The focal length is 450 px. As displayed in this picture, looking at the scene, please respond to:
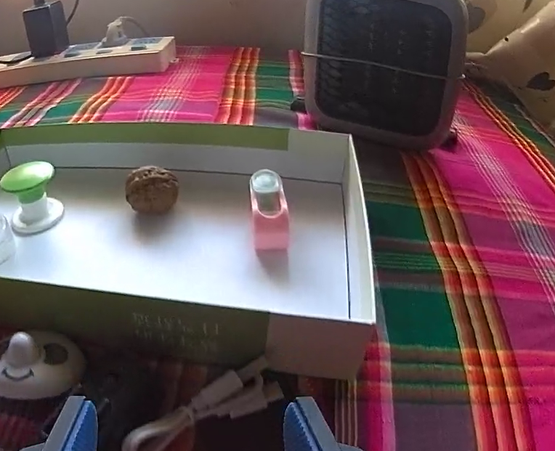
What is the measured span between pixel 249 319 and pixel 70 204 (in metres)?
0.160

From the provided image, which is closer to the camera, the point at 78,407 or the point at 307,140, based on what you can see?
the point at 78,407

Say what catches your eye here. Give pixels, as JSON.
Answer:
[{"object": "coiled white cable", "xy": [212, 411]}]

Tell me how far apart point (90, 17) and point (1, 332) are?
56.2 cm

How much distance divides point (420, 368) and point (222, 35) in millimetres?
540

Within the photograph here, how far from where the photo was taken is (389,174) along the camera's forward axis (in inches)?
12.03

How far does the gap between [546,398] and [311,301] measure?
0.124m

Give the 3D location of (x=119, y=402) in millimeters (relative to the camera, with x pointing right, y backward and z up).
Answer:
(-51, -133, -59)

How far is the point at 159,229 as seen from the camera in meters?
0.237

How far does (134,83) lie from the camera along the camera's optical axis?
430 mm

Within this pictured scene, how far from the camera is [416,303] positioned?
21.0 cm

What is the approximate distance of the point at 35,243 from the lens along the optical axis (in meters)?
0.222

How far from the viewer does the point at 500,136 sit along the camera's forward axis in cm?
40.2

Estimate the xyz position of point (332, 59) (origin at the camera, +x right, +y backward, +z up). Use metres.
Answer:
(0.043, -0.308, 0.120)

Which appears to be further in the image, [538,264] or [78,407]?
[538,264]

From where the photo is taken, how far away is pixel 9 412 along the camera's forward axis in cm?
14.2

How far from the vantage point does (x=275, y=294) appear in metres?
0.204
